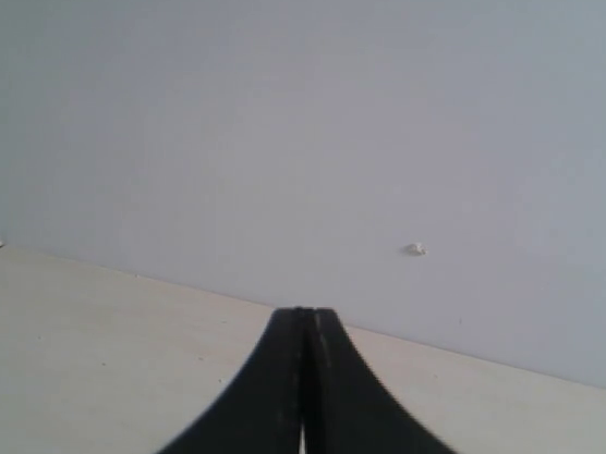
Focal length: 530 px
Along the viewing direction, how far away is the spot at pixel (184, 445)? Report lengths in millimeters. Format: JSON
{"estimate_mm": 68}
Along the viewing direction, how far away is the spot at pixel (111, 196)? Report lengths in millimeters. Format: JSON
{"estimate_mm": 668}
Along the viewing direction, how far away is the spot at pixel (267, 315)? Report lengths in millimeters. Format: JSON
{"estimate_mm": 693}
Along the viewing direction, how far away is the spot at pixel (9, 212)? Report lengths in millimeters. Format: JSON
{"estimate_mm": 689}
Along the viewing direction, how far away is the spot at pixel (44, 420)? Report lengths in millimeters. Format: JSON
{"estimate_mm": 438}
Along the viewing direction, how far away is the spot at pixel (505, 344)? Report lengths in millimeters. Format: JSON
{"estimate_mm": 705}
